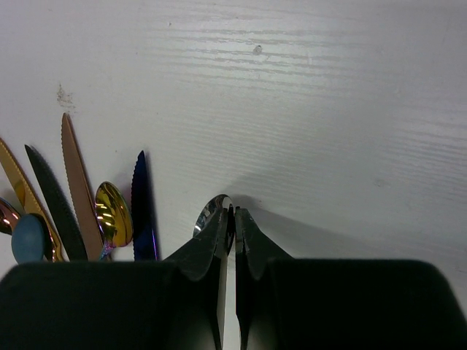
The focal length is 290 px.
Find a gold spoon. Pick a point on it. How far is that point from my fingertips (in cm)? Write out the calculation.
Where the fingertips would meet: at (231, 214), depth ≈ 14.9 cm
Gold spoon: at (113, 211), depth ≈ 17.4 cm
Ahead = object depth - fingertip depth = 17.4 - 14.9 = 2.5 cm
Right of the fingertips ≈ -7.1 cm
Down from the fingertips ≈ 0.2 cm
Distance = sqrt(ahead^2 + right^2 + down^2) = sqrt(2.5^2 + (-7.1)^2 + 0.2^2) = 7.5 cm
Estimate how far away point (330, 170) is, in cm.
13.5
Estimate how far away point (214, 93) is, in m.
0.151
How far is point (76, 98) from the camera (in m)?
0.190
